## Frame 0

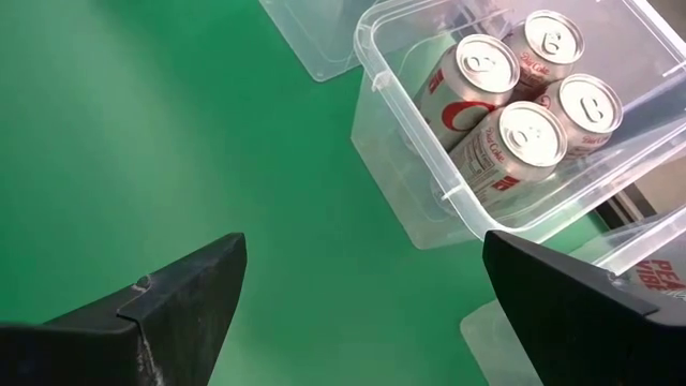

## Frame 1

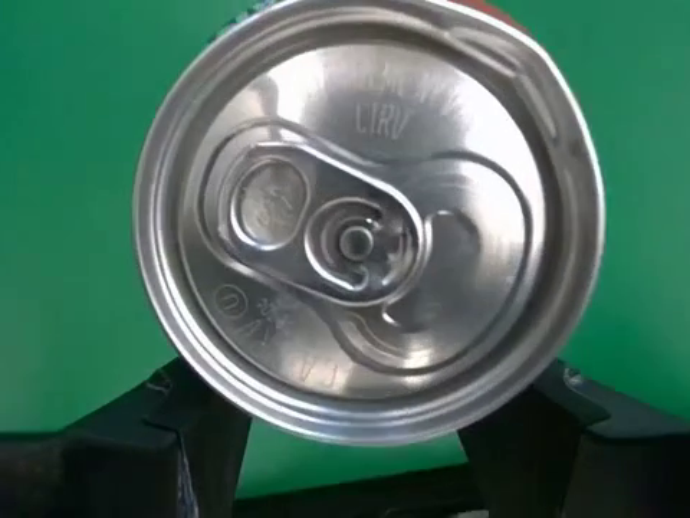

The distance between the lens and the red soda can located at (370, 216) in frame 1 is 66 mm.
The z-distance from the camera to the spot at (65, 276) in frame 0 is 285 mm.
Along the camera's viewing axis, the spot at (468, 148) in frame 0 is 283 mm out.
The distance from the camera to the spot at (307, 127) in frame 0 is 365 mm.
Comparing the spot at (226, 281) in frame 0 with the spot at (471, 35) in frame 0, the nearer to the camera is the spot at (226, 281) in frame 0.
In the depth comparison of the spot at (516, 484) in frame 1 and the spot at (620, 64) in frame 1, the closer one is the spot at (516, 484) in frame 1.
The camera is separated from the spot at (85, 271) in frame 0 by 289 mm.
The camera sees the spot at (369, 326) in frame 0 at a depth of 311 mm.
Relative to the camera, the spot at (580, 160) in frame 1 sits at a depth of 64 mm.
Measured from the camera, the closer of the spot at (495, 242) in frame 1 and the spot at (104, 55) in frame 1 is the spot at (495, 242) in frame 1.
